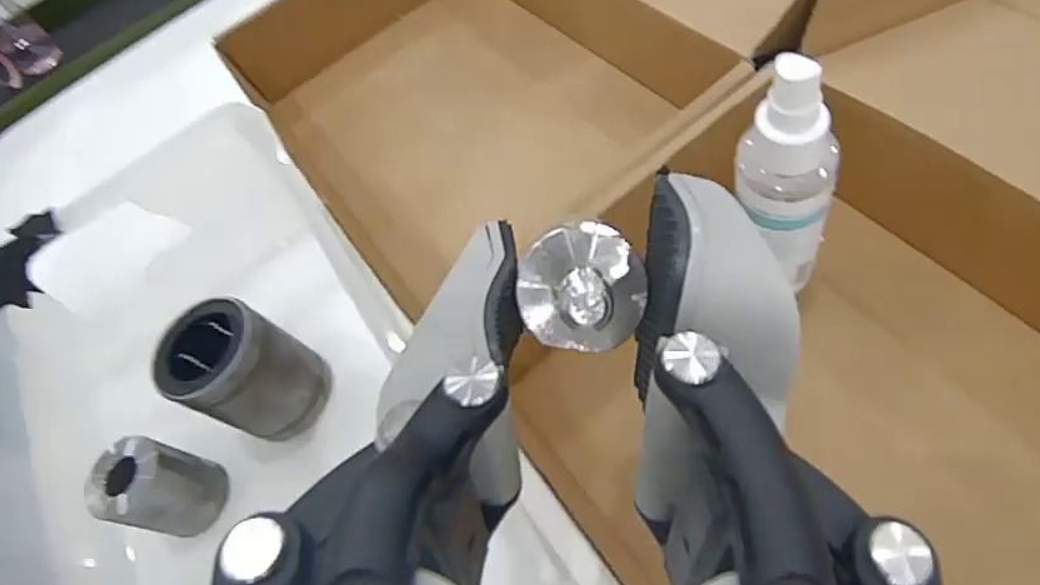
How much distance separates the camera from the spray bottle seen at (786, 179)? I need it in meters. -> 0.224 m.
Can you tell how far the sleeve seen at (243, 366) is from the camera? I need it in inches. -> 10.5 in.
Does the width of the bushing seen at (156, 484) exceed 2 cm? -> Yes.
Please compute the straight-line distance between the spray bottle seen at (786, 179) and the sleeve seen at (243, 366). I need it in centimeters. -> 24.9 cm.
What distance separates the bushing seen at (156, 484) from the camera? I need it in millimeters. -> 265 mm.
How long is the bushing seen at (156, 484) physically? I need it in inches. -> 2.4 in.
